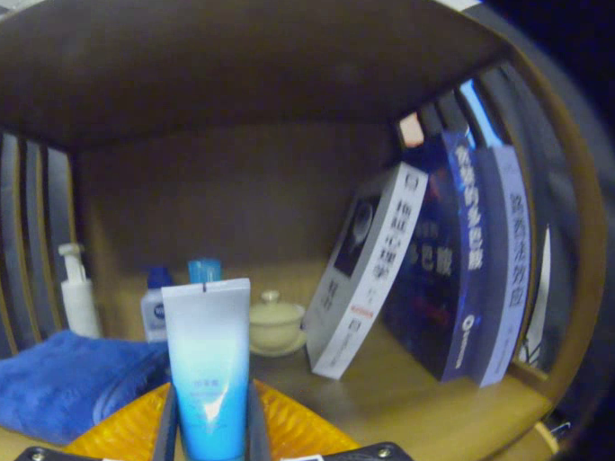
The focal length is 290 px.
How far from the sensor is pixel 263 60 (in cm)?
33.9

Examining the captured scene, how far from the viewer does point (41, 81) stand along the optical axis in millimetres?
232

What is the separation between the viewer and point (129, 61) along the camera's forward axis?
0.282 metres

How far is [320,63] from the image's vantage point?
353 mm

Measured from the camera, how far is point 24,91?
0.752 feet

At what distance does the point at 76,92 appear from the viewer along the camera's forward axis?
288mm
